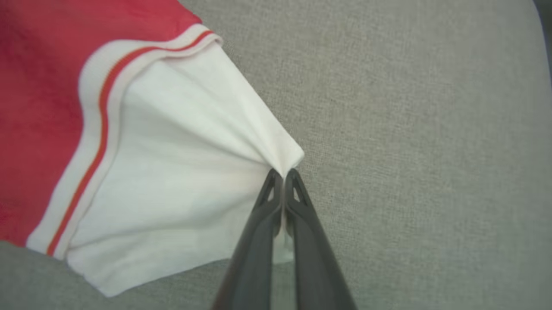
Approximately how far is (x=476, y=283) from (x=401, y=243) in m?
0.067

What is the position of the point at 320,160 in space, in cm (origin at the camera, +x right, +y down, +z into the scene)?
(2.8, 0.4, 13.0)

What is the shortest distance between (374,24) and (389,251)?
15.8cm

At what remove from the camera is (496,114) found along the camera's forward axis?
16.4cm

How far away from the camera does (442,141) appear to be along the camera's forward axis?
0.483 feet

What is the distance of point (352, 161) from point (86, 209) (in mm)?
150

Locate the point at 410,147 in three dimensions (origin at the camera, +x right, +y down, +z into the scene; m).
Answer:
(0.091, -0.004, 0.141)

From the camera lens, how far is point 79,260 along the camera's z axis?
4.14 inches

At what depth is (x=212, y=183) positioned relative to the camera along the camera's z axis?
113 millimetres

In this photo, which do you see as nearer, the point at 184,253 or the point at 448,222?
the point at 184,253

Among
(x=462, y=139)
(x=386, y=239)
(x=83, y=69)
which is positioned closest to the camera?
(x=83, y=69)

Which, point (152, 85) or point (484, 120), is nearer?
point (152, 85)

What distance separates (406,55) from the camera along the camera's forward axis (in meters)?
0.153

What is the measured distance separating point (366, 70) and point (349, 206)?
0.093 meters

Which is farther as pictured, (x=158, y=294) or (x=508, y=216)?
(x=508, y=216)

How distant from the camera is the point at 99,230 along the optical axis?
10.6cm

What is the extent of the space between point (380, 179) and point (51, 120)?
0.624 feet

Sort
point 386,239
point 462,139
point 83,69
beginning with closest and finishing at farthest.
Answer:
point 83,69 → point 386,239 → point 462,139

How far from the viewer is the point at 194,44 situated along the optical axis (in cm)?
11.9

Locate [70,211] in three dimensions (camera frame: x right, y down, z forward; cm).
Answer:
(-10.4, 2.9, 10.4)

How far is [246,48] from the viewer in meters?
0.133

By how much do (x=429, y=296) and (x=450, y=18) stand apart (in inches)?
8.45

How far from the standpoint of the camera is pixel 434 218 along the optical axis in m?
0.137
